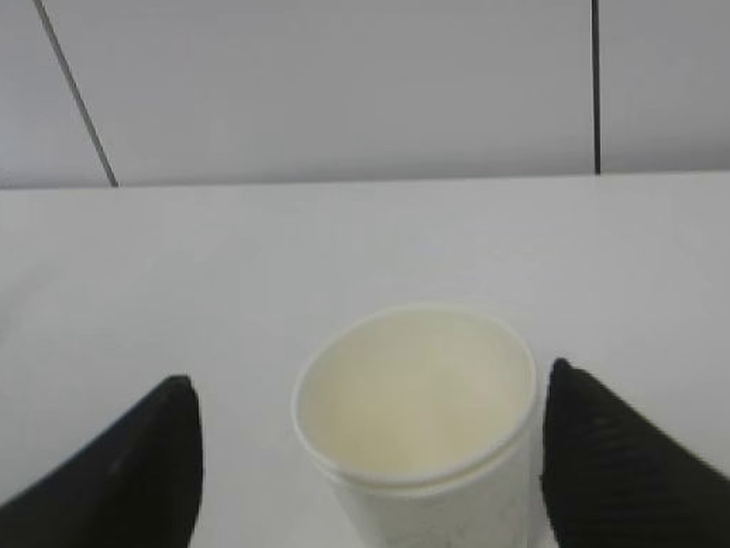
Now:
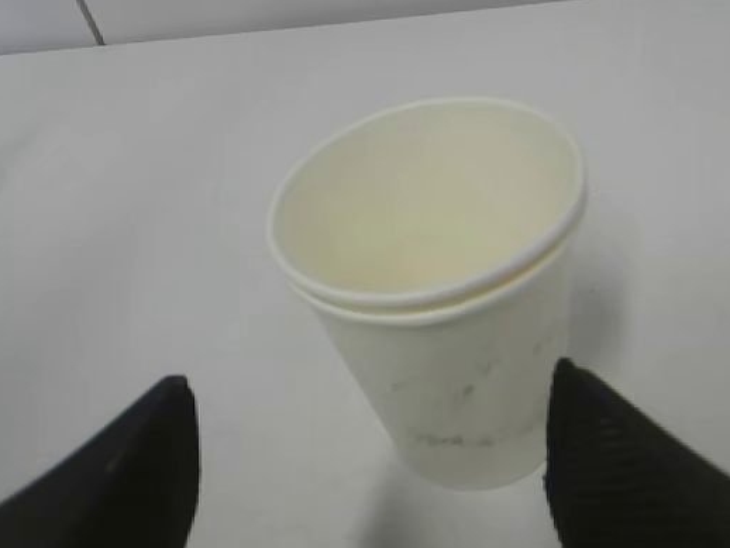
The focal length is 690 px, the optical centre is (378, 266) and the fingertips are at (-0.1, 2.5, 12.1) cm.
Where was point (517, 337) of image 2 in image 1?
[488, 501]
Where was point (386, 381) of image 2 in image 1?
[383, 536]
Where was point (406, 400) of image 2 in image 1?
out of view
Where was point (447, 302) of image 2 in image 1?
[435, 482]
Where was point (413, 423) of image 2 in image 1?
out of view
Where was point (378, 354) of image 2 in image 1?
[379, 517]
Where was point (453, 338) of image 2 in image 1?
[438, 505]
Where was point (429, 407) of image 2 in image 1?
out of view
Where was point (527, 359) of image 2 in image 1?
[495, 522]
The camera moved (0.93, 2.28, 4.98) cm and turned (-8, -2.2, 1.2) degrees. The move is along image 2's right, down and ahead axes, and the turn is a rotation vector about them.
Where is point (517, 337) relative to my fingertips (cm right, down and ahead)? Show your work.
Match in image 1: (488, 501)
Lens distortion: small
With the camera's turn undone = (488, 501) rotated by (8, 2.2, -1.2) degrees = (515, 396)
Parallax in y = 396 − 337 = 59 px
Pixels from centre = 396 − 266 = 130 px
Depth = (focal length × move down − pixels from centre × move ahead) / parallax = (690 × 2.28 − 130 × 4.98) / 59 = (1573.2 − 647.4) / 59 = 925.8 / 59 = 15.7 cm
Right of the camera = (x − centre x) × depth / focal length = (517 − 378) × 15.7 / 690 = 3.2 cm
Down from the camera = (y − centre y) × depth / focal length = (337 − 266) × 15.7 / 690 = 1.6 cm
Offset = (right, down, depth) − fingertips = (3.2, 1.6, 15.7) − (-0.1, 2.5, 12.1) = (3.3, -0.9, 3.6) cm
Is that point where the fingertips would close? no
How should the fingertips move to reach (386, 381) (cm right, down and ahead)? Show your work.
Match in image 1: (383, 536)
Lens distortion: small
With the camera's turn undone = (383, 536) rotated by (8, 2.2, -1.2) degrees = (413, 430)
Parallax in y = 430 − 381 = 49 px
Pixels from centre = 430 − 266 = 164 px
Depth = (focal length × move down − pixels from centre × move ahead) / parallax = (690 × 2.28 − 164 × 4.98) / 49 = (1573.2 − 816.72) / 49 = 756.48 / 49 = 15.4 cm
Right of the camera = (x − centre x) × depth / focal length = (386 − 378) × 15.4 / 690 = 0.2 cm
Down from the camera = (y − centre y) × depth / focal length = (381 − 266) × 15.4 / 690 = 2.6 cm
Offset = (right, down, depth) − fingertips = (0.2, 2.6, 15.4) − (-0.1, 2.5, 12.1) = (0.3, 0.1, 3.3) cm
Is that point where the fingertips would close? no
